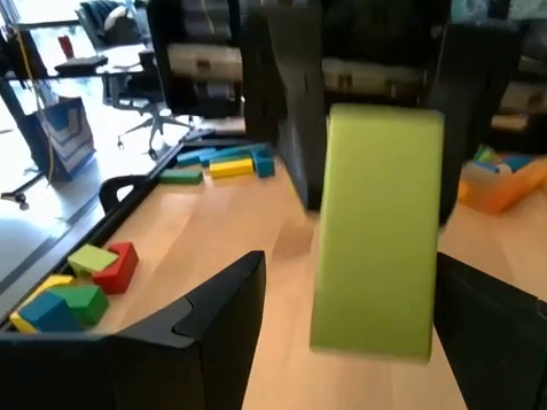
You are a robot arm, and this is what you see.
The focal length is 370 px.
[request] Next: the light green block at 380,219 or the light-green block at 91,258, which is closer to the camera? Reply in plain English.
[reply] Looking at the light green block at 380,219 and the light-green block at 91,258, the camera sits closer to the light green block.
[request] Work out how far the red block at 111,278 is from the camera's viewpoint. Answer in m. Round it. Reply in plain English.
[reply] The red block at 111,278 is at a depth of 0.42 metres.
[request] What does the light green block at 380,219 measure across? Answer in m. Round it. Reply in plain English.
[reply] Measured across, the light green block at 380,219 comes to 0.03 metres.
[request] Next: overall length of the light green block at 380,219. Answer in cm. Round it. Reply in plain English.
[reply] The longest visible dimension of the light green block at 380,219 is 6 centimetres.
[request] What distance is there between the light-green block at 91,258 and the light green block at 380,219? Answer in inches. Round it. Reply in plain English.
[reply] The segment joining the light-green block at 91,258 and the light green block at 380,219 has a length of 18 inches.
